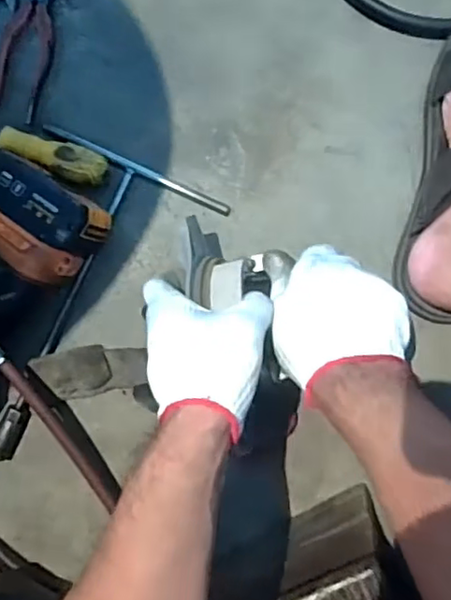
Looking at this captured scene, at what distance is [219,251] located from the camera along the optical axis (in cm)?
55.8

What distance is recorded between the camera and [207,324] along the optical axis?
41.3 centimetres

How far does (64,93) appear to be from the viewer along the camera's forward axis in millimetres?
560

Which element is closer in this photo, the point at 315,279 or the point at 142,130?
the point at 315,279

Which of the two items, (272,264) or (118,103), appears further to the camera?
(118,103)

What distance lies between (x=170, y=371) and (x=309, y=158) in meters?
0.25

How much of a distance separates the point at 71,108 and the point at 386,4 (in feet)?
1.02

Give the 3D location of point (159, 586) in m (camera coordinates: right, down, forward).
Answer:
(-0.033, 0.139, 0.313)

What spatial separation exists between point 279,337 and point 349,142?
21.8cm

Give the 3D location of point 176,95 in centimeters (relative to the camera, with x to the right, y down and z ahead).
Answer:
(-4.7, -19.7, 55.5)

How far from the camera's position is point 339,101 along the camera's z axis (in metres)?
0.55

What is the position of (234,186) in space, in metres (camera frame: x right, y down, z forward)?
(0.008, -0.108, 0.556)

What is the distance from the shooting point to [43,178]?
493 millimetres

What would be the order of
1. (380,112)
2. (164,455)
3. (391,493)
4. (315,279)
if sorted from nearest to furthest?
(391,493) < (164,455) < (315,279) < (380,112)

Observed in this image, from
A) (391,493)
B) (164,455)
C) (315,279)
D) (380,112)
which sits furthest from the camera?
(380,112)

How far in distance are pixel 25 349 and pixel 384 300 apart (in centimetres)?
32.3

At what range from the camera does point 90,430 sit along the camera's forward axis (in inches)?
22.62

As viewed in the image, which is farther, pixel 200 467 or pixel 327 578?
pixel 327 578

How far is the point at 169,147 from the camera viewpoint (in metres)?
0.56

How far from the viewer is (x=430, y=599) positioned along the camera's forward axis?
280 millimetres

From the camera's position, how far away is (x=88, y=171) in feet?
1.74

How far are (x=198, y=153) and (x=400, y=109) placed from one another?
0.19 meters

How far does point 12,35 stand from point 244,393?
0.41 m
